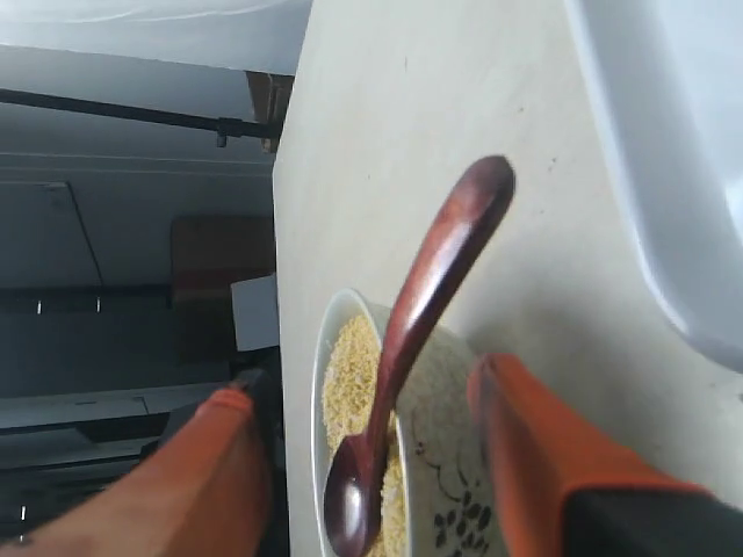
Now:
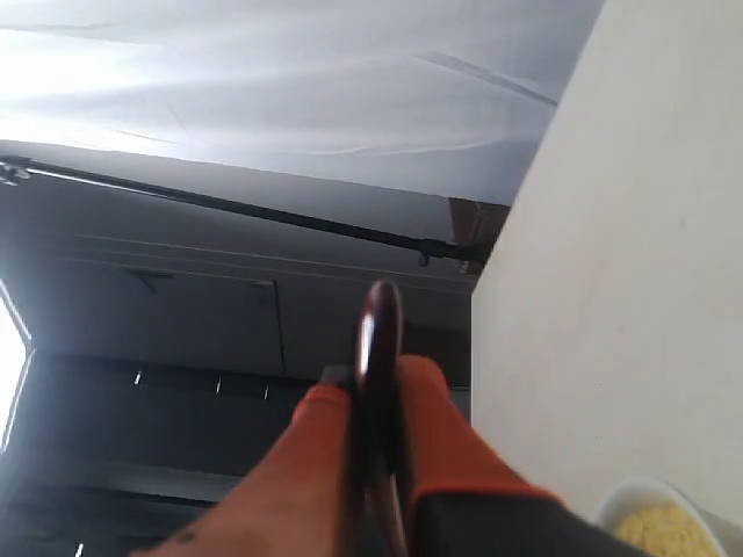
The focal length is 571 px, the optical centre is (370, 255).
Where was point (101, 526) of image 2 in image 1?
out of view
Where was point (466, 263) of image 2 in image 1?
[268, 142]
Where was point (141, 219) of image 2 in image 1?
out of view
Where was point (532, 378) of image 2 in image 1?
[315, 240]
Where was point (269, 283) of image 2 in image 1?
[62, 185]
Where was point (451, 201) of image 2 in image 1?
[247, 74]
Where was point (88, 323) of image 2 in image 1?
out of view
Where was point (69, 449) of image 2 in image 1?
out of view
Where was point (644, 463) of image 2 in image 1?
[385, 291]
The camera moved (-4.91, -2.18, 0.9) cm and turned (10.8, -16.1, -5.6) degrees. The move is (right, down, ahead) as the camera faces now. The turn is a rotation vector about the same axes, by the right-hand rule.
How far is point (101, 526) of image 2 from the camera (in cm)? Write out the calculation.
Match in image 1: out of view, so can't triangulate
Estimated depth ≈ 239.0 cm
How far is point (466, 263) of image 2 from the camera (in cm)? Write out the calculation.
Match in image 1: (268, 142)
Lens distortion: small
Without the rotation = (268, 142) rotated by (-10.8, 16.1, 5.6) degrees = (436, 251)
Parallax in x = 436 − 466 = -30 px
Pixels from centre = 436 − 370 = 66 px
Depth = (focal length × move right − pixels from centre × move ahead) / parallax = (571 × (-4.91) − 66 × 0.9) / (-30) = (-2803.61 − 59.4) / (-30) = -2863.01 / (-30) = 95.4 cm
